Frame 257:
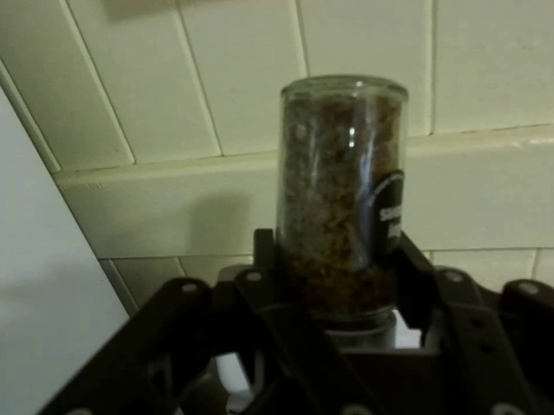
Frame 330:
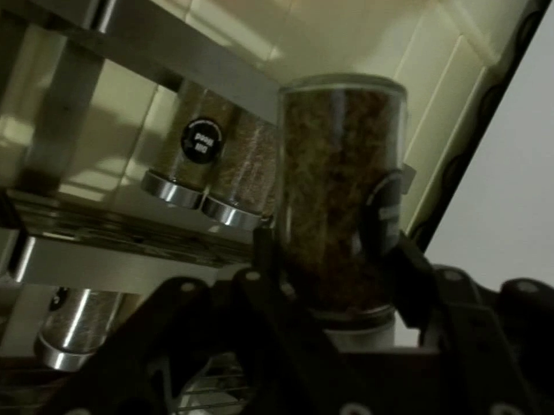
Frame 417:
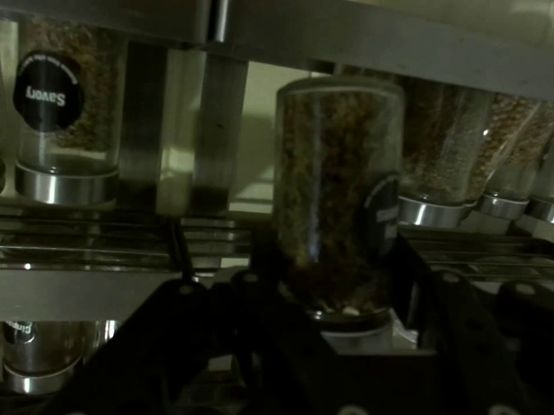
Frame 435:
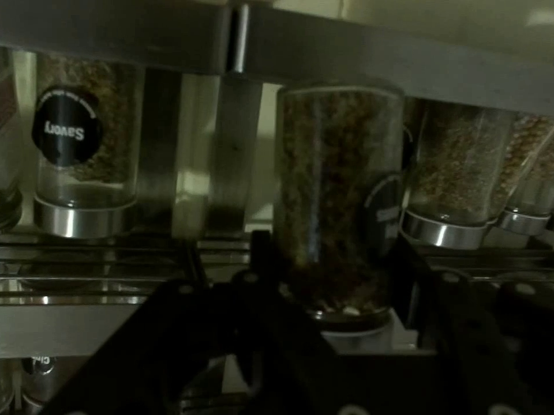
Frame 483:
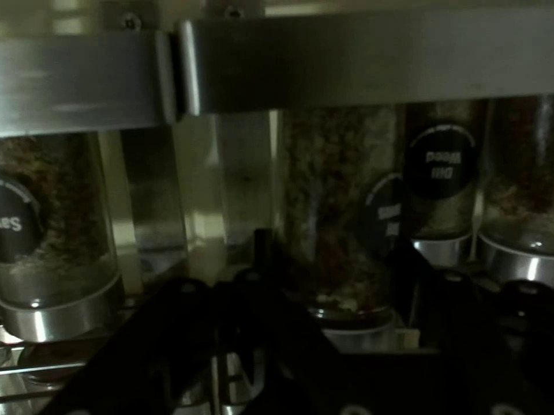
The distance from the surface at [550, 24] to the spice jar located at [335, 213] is 8.3 centimetres.
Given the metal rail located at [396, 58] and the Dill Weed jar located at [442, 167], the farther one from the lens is the Dill Weed jar.
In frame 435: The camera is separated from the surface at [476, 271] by 31.3 centimetres.
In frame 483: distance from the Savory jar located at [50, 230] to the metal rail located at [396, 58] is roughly 12.1 centimetres
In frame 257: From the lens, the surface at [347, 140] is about 13.1 centimetres away.
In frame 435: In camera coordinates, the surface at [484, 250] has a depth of 35.0 centimetres.
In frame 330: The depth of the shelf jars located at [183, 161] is 28.5 centimetres.
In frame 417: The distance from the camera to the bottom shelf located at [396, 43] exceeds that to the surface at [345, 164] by 5.4 centimetres.
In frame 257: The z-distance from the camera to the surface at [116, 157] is 37.9 centimetres.
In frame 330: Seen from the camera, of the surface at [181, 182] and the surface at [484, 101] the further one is the surface at [484, 101].
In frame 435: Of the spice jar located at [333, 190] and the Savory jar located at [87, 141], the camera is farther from the Savory jar.
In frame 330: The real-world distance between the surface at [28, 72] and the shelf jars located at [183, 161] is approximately 10.8 centimetres.
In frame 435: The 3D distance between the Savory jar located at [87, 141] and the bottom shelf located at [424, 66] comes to 14.7 centimetres.
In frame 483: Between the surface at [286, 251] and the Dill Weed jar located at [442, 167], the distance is 7.6 centimetres.
